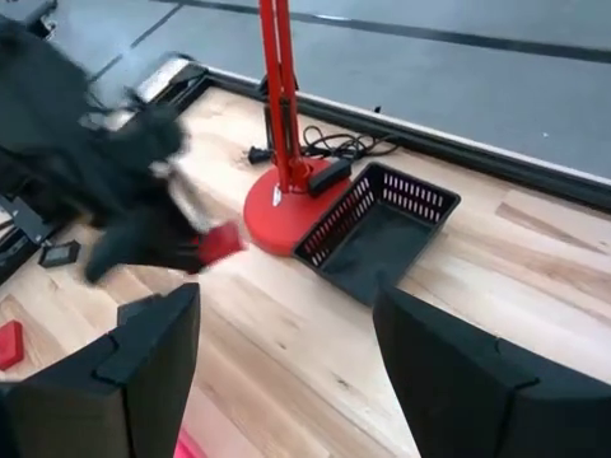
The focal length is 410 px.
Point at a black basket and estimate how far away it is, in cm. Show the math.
Pixel: (367, 241)
Opposite edges: (332, 283), (415, 178)
Size in pixels = √((415 - 332)² + (283 - 178)²) = 134 px
Physical size ≈ 15.1 cm
Distance = focal length × physical size / size in pixels = 410 × 15.1 / 134 = 46.2 cm
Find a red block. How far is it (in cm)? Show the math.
Pixel: (10, 331)
Opposite edges: (8, 322), (8, 368)
Size in pixels = 368 - 322 = 46 px
Physical size ≈ 6.6 cm
Distance = focal length × physical size / size in pixels = 410 × 6.6 / 46 = 58.8 cm
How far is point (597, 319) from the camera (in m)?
0.370
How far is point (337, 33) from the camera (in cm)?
232.8
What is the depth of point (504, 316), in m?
0.398
